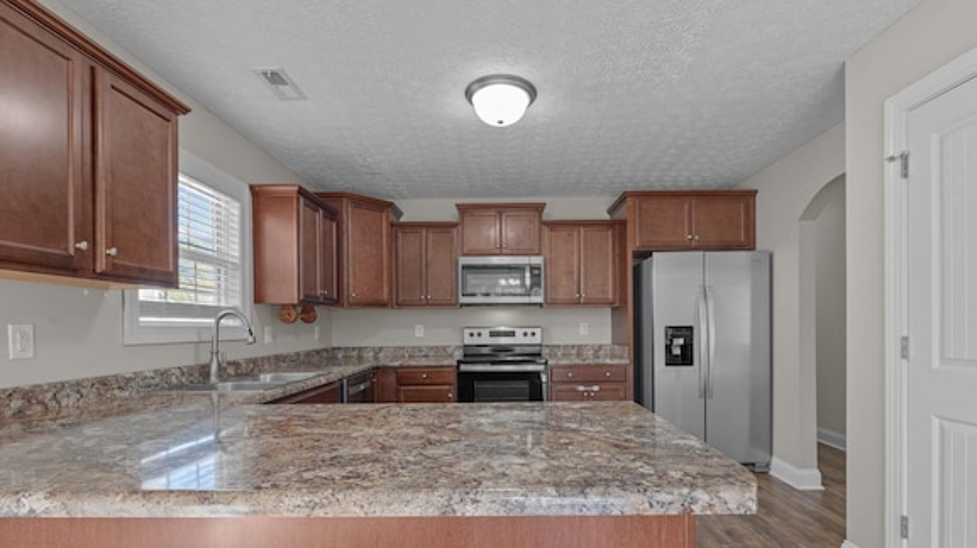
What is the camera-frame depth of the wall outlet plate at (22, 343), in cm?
166.6
